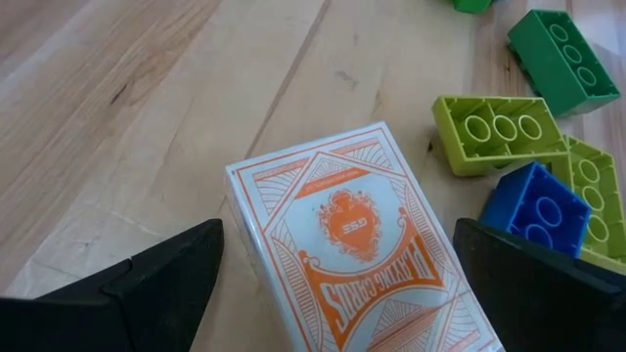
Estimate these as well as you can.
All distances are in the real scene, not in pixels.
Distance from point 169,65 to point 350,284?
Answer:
I'd say 11.3cm.
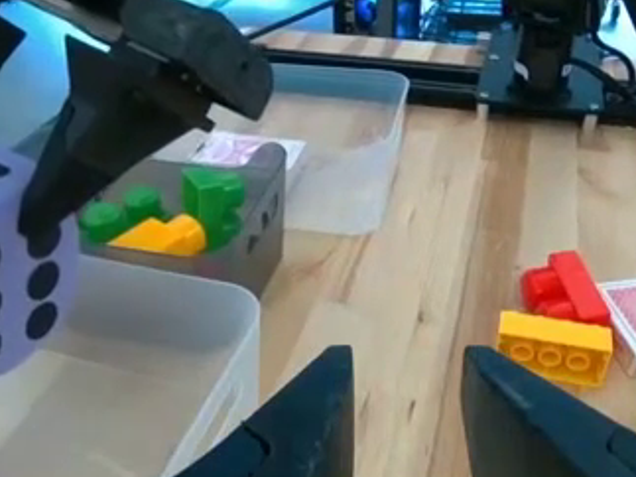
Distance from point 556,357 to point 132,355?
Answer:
I'd say 25.6cm.
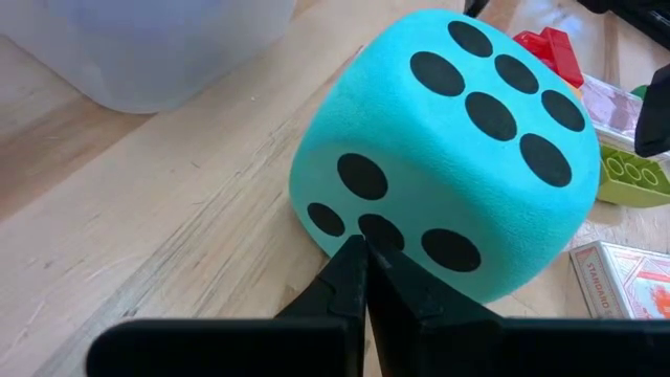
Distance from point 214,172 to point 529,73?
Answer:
I'd say 12.6cm.
